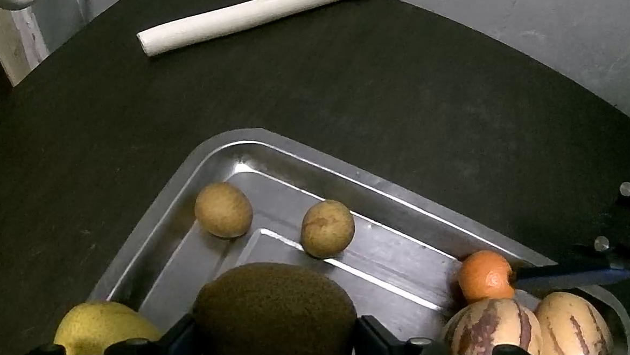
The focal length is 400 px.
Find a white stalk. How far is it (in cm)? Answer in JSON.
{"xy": [258, 13], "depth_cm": 30.0}
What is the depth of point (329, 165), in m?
0.23
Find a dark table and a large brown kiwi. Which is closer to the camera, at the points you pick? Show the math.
Dark table: at (382, 69), depth ≈ 29.9 cm
Large brown kiwi: at (277, 331), depth ≈ 14.0 cm
Depths: 14.0 < 29.9
Closer: large brown kiwi
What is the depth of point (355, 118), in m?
0.27
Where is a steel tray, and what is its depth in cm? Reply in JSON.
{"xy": [360, 172], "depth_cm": 22.6}
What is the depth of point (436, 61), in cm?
31.2
